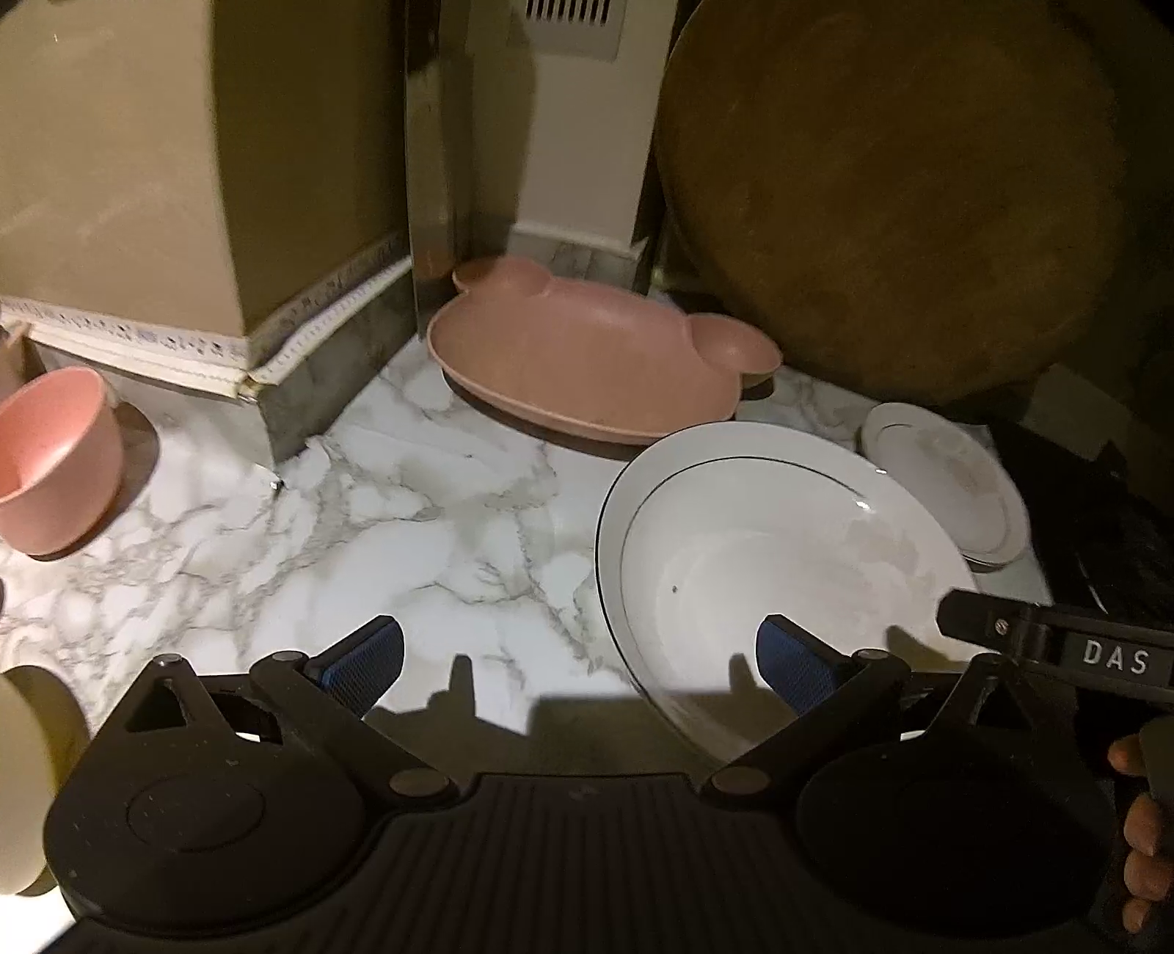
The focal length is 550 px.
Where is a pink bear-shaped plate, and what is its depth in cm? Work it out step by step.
Location: (588, 353)
Endpoints: (431, 317), (737, 406)
Size in the image = √((737 - 431)² + (406 - 317)²) = 319 px
Physical size ≈ 19.6 cm
Depth = focal length · physical size / size in the image = 550 · 19.6 / 319 = 33.8 cm
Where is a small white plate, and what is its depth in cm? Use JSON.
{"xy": [947, 485], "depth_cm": 33.7}
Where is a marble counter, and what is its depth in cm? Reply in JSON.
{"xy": [441, 529], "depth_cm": 25.8}
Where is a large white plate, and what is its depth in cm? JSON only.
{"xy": [771, 544], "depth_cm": 28.1}
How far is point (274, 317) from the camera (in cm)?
23.5
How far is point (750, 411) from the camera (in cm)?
36.2
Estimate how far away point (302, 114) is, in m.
0.19
